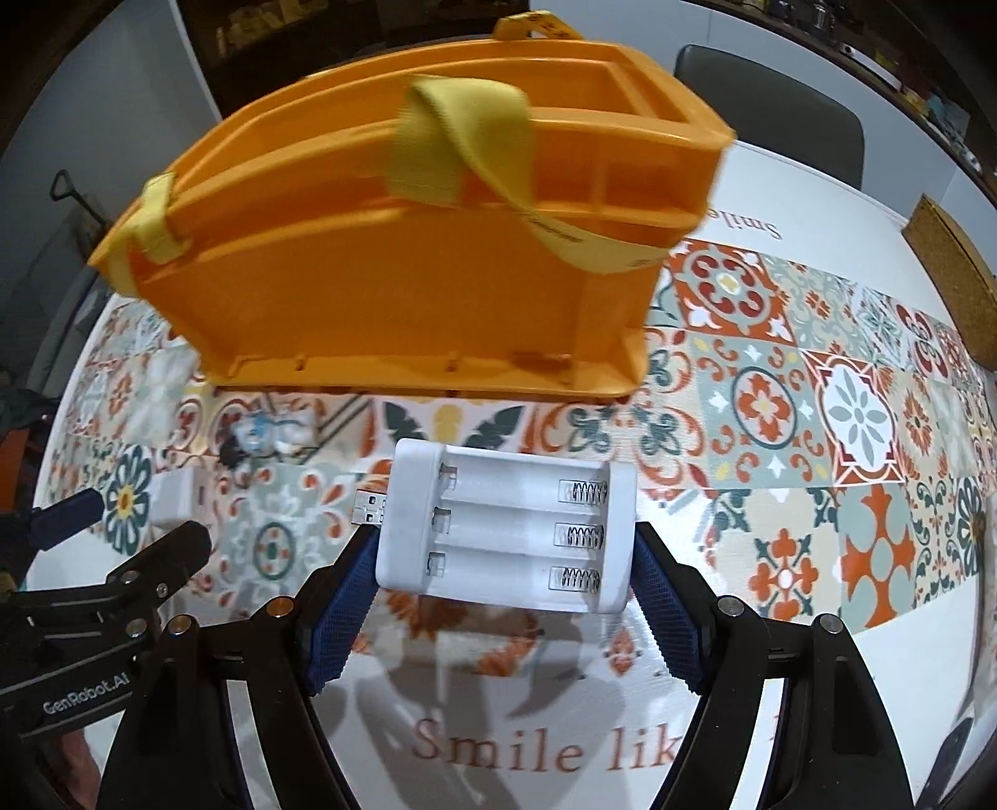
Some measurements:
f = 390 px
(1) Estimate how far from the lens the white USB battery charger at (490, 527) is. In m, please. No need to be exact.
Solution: Around 0.11 metres.
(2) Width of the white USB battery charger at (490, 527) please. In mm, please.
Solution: It measures about 46 millimetres.
